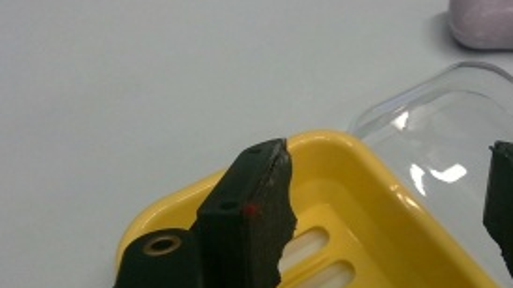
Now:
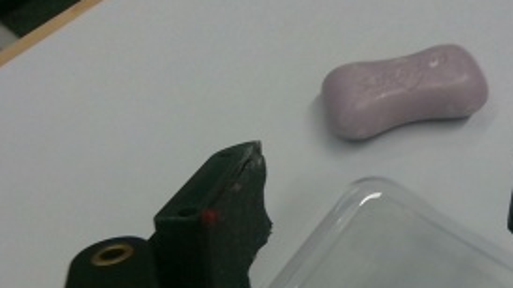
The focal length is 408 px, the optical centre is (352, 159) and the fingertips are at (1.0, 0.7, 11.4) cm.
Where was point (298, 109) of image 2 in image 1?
[421, 18]
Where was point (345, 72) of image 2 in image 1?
out of view
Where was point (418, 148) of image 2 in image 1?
out of view
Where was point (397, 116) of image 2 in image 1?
out of view
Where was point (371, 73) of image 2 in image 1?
out of view
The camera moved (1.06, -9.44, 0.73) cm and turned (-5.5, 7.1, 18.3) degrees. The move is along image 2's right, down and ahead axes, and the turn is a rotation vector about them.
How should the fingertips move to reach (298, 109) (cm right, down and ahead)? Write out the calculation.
In image 1: (421, 18)
Lens distortion: small
Without the rotation = (421, 18) rotated by (5.5, -7.1, -18.3) degrees = (317, -33)
Parallax in y = -33 − 109 = -142 px
Pixels from centre = -33 − 159 = -192 px
Depth = (focal length × move down − pixels from centre × move ahead) ÷ parallax = (408 × (-9.44) − (-192) × 0.73) ÷ (-142) = (-3851.52 − (-140.16)) ÷ (-142) = -3711.36 ÷ (-142) = 26.1 cm
Right of the camera = (x − centre x) × depth ÷ focal length = (298 − 352) × 26.1 ÷ 408 = -3.5 cm
Down from the camera = (y − centre y) × depth ÷ focal length = (109 − 159) × 26.1 ÷ 408 = -3.2 cm
From the fingertips = (right, down, depth) − fingertips = (-3.5, -3.2, 26.1) − (1.0, 0.7, 11.4) = (-4.5, -3.9, 14.7) cm
Between the fingers? no
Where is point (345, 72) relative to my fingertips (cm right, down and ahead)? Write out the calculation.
In image 1: out of view, so can't triangulate
Depth ≈ 23.3 cm
Right of the camera = (x − centre x) × depth ÷ focal length = (345 − 352) × 23.3 ÷ 408 = -0.4 cm
Down from the camera = (y − centre y) × depth ÷ focal length = (72 − 159) × 23.3 ÷ 408 = -5.0 cm
From the fingertips = (right, down, depth) − fingertips = (-0.4, -5.0, 23.3) − (1.0, 0.7, 11.4) = (-1.4, -5.7, 11.9) cm
Between the fingers? no
